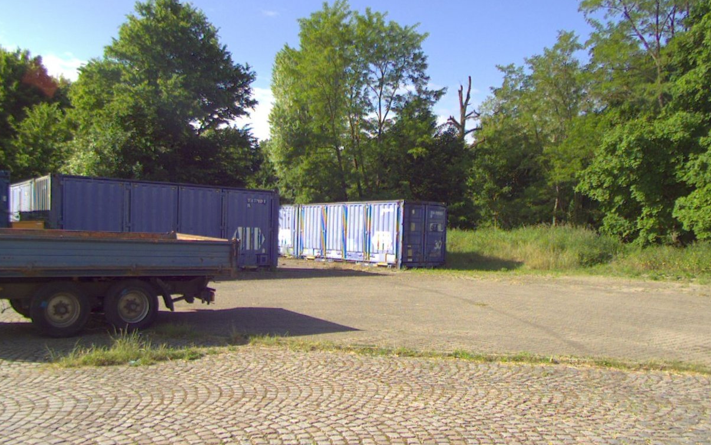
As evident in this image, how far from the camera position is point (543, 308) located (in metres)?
11.8

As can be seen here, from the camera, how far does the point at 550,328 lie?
9.53 meters

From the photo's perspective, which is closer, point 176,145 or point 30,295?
point 30,295

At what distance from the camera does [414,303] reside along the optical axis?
1181 cm

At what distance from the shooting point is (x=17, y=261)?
7.05m

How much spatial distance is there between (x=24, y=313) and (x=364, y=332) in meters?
5.53

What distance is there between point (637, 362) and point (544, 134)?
39169 millimetres

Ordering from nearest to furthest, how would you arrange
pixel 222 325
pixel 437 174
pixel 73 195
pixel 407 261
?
1. pixel 222 325
2. pixel 73 195
3. pixel 407 261
4. pixel 437 174

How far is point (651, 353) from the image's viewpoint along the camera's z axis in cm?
760

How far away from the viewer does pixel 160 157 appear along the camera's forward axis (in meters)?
30.6

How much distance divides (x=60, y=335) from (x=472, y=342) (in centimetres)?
552

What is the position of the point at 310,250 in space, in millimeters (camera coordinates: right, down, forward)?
(-2179, 1281, 27206)

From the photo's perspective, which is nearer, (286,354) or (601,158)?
(286,354)

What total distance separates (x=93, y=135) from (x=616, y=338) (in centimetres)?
2723

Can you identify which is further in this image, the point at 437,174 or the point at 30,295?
the point at 437,174

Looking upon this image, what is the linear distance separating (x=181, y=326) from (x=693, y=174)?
2686 centimetres

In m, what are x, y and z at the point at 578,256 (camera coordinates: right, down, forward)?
(8.85, 1.32, 24.06)

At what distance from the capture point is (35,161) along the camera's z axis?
3281 cm

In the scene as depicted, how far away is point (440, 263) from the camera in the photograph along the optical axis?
2286cm

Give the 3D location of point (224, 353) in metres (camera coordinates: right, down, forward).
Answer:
(-1.58, 1.51, 6.79)

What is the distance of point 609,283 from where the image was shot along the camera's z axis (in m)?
17.0

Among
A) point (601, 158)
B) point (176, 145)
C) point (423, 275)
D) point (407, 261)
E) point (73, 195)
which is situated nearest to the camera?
point (73, 195)

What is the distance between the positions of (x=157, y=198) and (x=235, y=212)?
2.61 m
